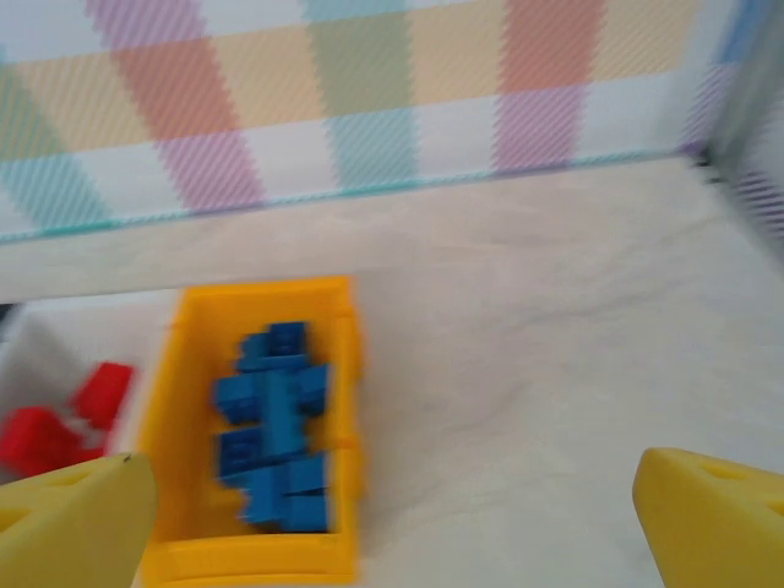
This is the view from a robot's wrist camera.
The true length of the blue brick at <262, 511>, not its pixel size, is 0.03 m.
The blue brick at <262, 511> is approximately 0.02 m in width.
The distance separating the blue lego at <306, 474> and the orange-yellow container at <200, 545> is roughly 0.07 m.
